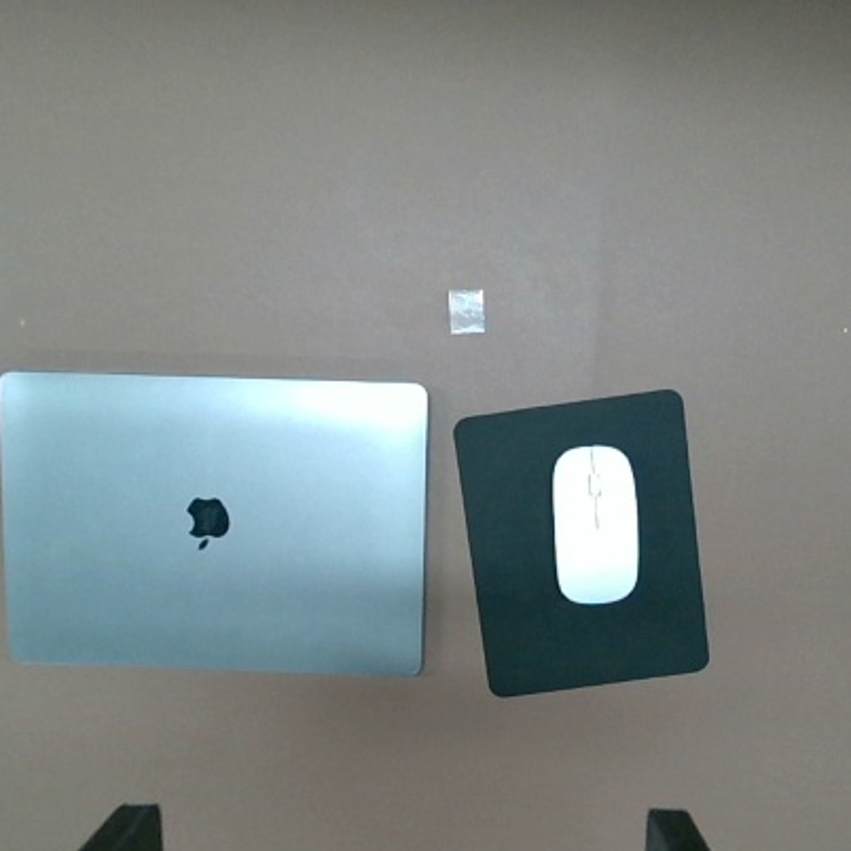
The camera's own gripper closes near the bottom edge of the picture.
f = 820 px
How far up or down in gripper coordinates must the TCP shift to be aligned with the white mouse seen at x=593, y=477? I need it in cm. up by 5.3 centimetres
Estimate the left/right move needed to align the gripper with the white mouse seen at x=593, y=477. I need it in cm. right by 10.6 centimetres
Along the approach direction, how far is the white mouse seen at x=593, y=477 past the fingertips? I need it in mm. 427 millimetres
